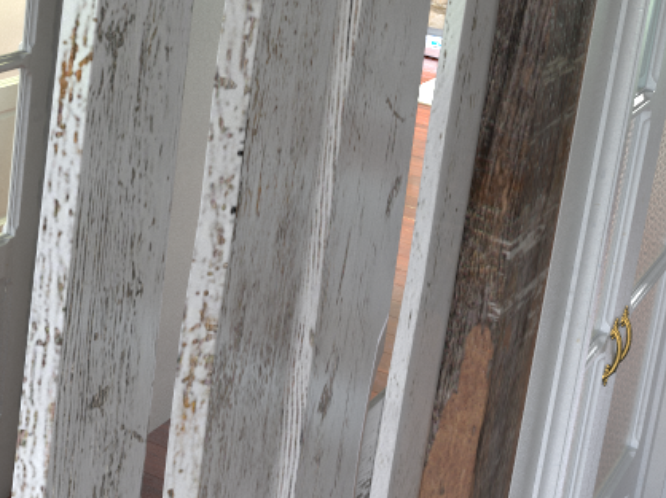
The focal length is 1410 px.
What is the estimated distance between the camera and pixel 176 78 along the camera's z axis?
0.85 metres

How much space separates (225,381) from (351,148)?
219 mm

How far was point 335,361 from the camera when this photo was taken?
1.23 meters

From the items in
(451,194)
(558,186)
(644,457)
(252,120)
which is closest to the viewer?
(252,120)

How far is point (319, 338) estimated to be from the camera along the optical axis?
46.6 inches

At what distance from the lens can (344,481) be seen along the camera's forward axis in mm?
1338

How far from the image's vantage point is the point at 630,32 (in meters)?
1.68

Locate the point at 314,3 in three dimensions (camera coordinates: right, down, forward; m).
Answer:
(-0.01, -0.17, 0.99)

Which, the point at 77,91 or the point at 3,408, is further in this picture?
the point at 3,408

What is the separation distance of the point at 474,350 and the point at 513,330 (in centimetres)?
7

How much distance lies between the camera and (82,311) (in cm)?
83

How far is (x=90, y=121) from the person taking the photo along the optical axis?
776mm

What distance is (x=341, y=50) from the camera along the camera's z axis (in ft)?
3.54

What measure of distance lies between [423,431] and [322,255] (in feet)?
1.44

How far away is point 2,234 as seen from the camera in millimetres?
3399

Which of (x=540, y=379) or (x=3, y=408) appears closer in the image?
(x=540, y=379)

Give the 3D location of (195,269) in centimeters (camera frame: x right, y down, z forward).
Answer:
(-9, 1, 98)

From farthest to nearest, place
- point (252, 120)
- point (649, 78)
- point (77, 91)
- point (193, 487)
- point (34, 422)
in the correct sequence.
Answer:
1. point (649, 78)
2. point (193, 487)
3. point (252, 120)
4. point (34, 422)
5. point (77, 91)

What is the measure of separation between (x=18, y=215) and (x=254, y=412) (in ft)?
7.93

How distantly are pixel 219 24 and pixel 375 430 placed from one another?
2.54 metres

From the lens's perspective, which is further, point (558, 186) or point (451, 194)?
point (558, 186)

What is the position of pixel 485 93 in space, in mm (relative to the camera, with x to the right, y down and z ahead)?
(153, -156, 1415)

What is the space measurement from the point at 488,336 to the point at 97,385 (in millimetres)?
721
